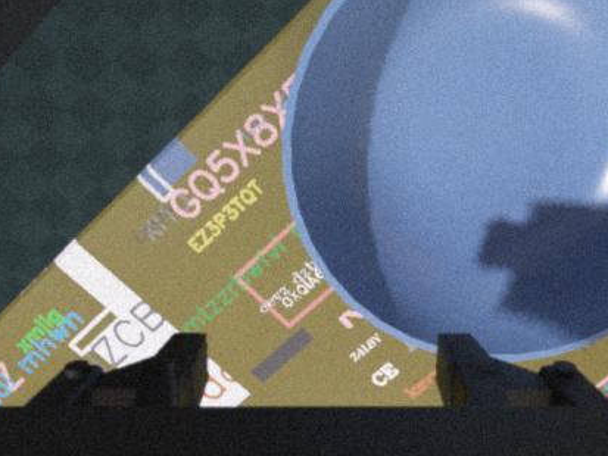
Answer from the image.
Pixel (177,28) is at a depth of 109.6 cm.
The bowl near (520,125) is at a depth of 26.9 cm.
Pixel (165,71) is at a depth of 111.9 cm.
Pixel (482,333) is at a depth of 26.4 cm.
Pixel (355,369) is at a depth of 31.2 cm.
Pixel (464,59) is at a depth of 26.1 cm.
